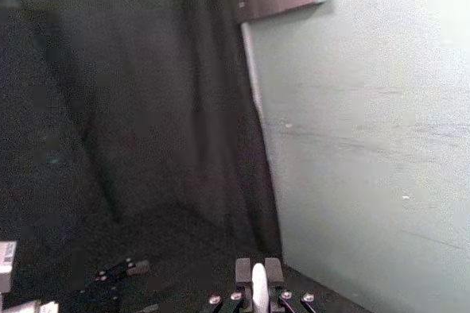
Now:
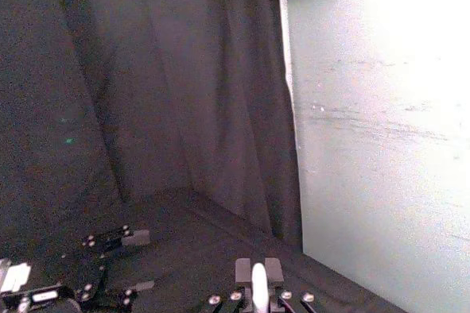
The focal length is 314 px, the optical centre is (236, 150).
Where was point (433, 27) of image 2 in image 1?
[371, 61]
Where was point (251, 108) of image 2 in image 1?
[226, 127]
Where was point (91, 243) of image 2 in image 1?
[103, 277]
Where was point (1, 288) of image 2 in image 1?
out of view
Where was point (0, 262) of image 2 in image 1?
[34, 303]
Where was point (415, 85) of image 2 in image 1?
[362, 108]
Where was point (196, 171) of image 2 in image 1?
[181, 188]
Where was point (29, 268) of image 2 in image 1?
[56, 305]
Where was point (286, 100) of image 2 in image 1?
[256, 117]
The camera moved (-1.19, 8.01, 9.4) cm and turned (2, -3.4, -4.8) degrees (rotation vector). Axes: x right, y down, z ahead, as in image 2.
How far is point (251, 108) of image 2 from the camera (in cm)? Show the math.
Match in image 1: (226, 127)
Lens distortion: small
Without the rotation = (226, 127) rotated by (-2, 3.4, 4.8) degrees = (246, 138)
Parallax in y = 138 - 108 = 30 px
Pixels from centre = 138 - 150 = -12 px
Depth = (focal length * move down - pixels from centre * move ahead) / parallax = (314 * 8.01 - (-12) * 9.4) / 30 = (2515.14 - (-112.8)) / 30 = 2627.94 / 30 = 87.6 cm
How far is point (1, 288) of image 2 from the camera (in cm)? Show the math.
Match in image 1: out of view, so can't triangulate
Estimated depth: about 31.8 cm
